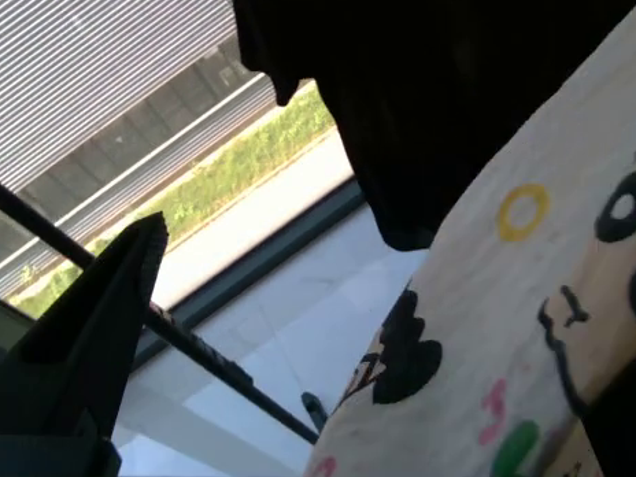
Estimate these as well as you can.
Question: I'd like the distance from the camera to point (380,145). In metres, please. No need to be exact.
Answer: 0.65 m

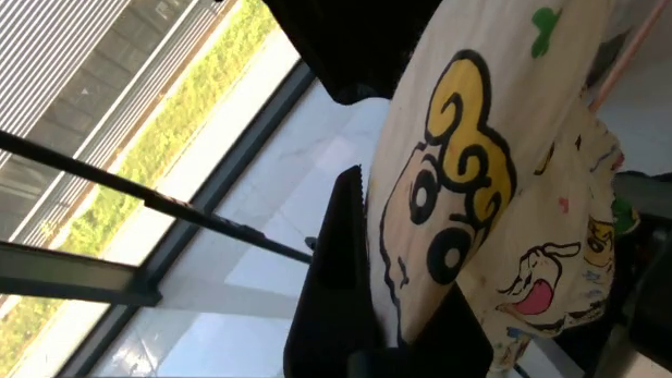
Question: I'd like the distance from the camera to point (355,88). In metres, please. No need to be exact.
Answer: 0.81 m

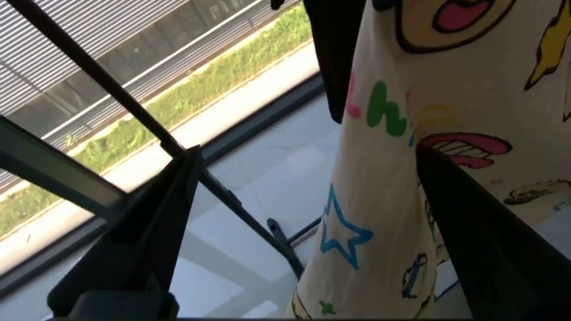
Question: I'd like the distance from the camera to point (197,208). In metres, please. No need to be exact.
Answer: 1.13 m

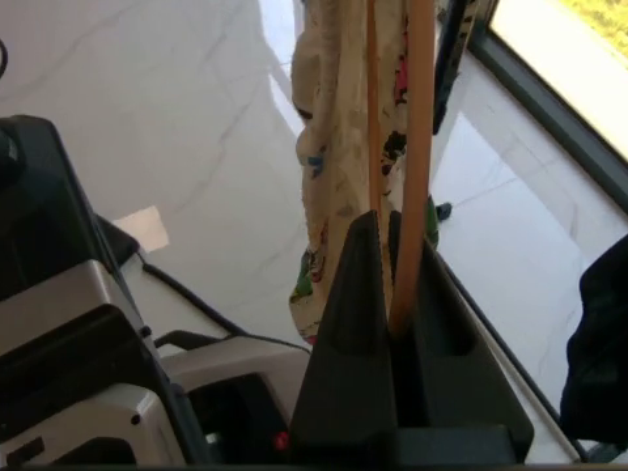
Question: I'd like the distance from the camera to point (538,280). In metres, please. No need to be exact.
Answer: 1.11 m

